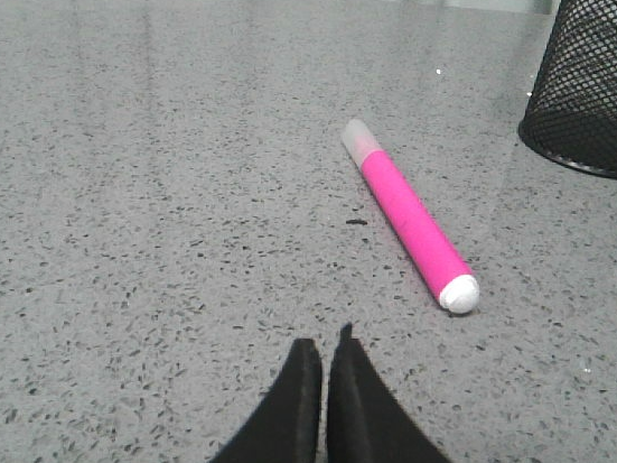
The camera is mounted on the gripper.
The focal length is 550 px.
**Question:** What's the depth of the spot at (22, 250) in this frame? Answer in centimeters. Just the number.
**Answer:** 21

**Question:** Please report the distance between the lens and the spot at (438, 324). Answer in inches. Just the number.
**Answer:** 8

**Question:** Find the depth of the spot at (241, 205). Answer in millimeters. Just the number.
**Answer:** 243

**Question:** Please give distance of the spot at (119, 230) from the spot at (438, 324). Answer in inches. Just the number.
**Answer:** 5

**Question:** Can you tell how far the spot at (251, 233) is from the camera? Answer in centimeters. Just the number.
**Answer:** 23

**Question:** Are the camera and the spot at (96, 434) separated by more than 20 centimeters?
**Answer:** nope

